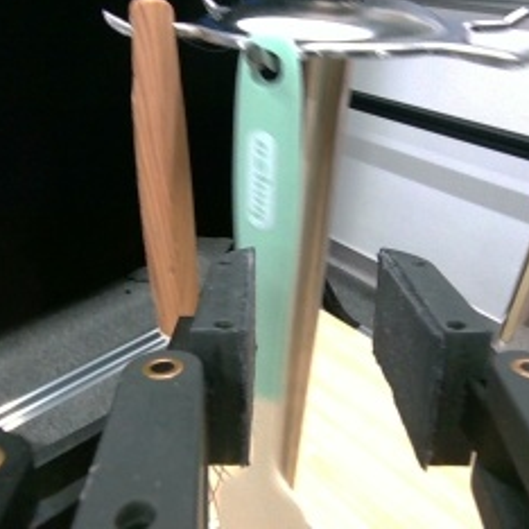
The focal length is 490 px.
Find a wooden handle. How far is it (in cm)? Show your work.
Location: (163, 168)
Endpoints: (135, 167), (187, 162)
Apparent size = √((187 − 135)² + (167 − 162)²) = 52 px
True size ≈ 1.8 cm
Depth = focal length × true size / apparent size = 490 × 1.8 / 52 = 17.0 cm
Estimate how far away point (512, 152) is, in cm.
100.1
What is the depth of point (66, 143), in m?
1.25
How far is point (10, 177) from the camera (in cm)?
118.7
